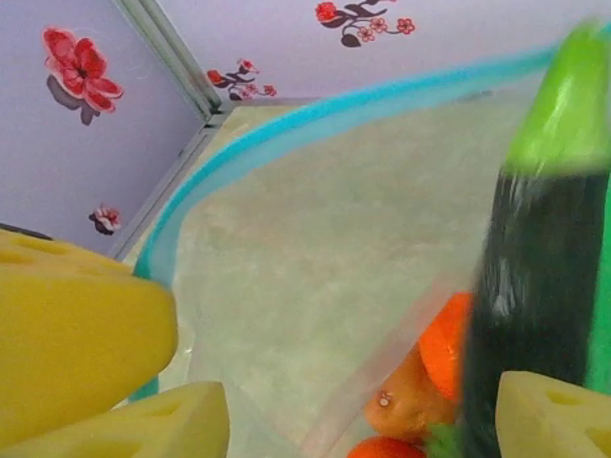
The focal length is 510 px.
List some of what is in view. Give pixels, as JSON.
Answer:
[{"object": "dark vegetable", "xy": [543, 265]}, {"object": "zipper", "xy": [321, 109]}]

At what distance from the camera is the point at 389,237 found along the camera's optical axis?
469 mm

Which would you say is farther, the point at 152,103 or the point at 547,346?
the point at 152,103

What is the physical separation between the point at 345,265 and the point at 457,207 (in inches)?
4.52

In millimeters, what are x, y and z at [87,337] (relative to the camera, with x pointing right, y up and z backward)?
(-34, -17, -85)

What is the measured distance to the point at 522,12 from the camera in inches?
18.14

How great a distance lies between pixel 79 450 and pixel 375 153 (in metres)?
0.498

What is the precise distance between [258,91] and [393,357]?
46.9 centimetres

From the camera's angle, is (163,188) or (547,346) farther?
(163,188)

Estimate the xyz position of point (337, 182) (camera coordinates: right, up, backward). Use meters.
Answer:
(0.035, 0.050, -0.544)

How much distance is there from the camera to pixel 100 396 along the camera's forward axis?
0.087m

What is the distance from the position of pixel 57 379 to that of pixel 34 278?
16 mm

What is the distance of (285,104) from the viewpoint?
72.6 cm

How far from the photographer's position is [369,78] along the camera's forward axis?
24.33 inches

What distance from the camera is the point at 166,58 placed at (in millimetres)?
725

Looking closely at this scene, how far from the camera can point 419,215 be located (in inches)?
18.48

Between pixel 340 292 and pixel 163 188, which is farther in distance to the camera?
pixel 163 188

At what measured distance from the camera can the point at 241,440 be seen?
1.341 ft
